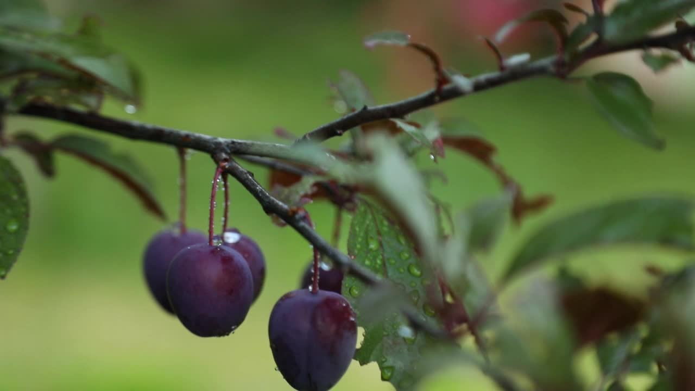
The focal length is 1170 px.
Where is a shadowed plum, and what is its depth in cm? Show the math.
Position in the image: (312, 338)
Edge pixels: (308, 289), (313, 390)
Size in pixels = √((313 - 308)² + (390 - 289)²) = 101 px
Real size ≈ 2.7 cm
Distance from the camera = focal length · real size / size in pixels = 1170 · 2.7 / 101 = 31.3 cm
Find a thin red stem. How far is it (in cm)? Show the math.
Position in the image: (182, 189)
Edge pixels: (181, 148), (182, 234)
Size in pixels = √((182 - 181)² + (234 - 148)²) = 86 px
Real size ≈ 2.9 cm
Distance from the camera = focal length · real size / size in pixels = 1170 · 2.9 / 86 = 39.5 cm
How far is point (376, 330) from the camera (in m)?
0.300
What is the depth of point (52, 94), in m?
0.408
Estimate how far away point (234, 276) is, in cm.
32.7
